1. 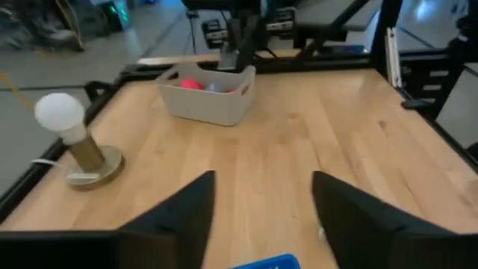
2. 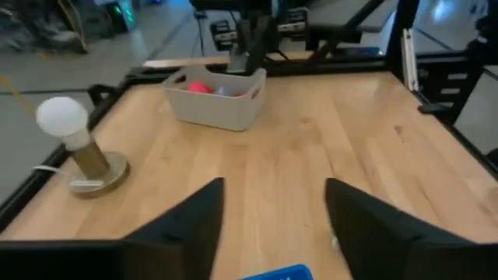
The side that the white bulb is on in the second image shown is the left.
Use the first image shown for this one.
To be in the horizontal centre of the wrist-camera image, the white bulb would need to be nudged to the right.
